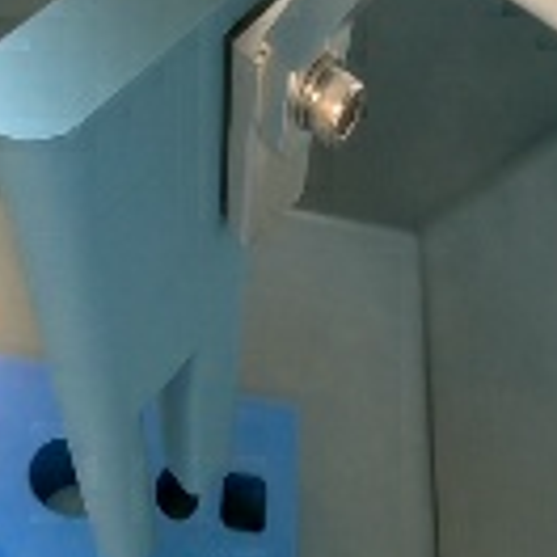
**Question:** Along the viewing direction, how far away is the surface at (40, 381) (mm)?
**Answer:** 330 millimeters

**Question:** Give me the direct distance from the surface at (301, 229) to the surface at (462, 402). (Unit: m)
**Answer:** 0.137 meters

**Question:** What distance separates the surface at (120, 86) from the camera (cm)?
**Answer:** 10.3 centimeters

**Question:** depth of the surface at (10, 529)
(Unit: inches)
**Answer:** 11.6 inches

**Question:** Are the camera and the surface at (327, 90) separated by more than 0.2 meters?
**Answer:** nope

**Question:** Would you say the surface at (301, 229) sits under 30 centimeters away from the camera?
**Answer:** nope

